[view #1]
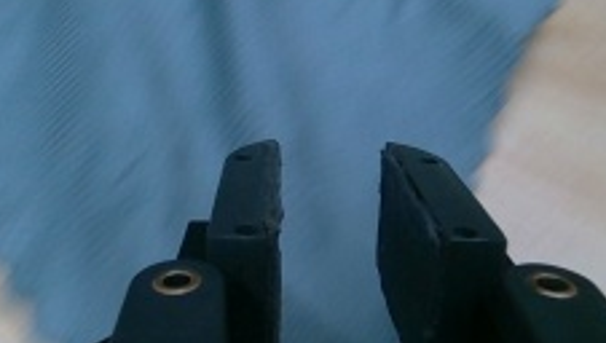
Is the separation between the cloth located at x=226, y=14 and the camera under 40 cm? yes
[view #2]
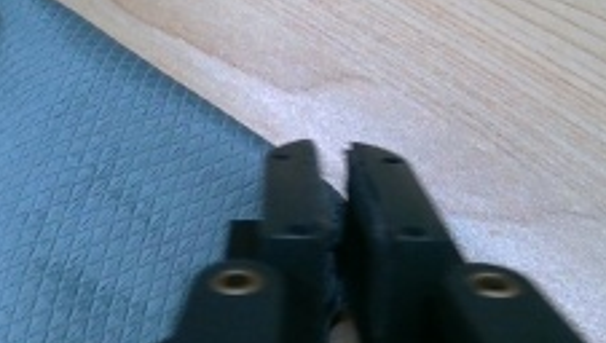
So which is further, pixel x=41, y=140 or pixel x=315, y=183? pixel x=41, y=140
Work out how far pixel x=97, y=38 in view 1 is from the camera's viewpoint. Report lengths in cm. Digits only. 18.4
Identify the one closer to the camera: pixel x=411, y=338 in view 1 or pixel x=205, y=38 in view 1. pixel x=411, y=338 in view 1
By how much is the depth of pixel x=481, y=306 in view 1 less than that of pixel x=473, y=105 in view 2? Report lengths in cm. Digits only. 5.0
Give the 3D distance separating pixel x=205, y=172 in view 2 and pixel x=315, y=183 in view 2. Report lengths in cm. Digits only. 2.8
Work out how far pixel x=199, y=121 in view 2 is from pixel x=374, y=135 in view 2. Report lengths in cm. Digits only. 3.7
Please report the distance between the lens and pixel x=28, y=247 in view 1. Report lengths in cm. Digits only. 14.5
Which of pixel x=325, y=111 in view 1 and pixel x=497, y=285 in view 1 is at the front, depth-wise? pixel x=497, y=285 in view 1
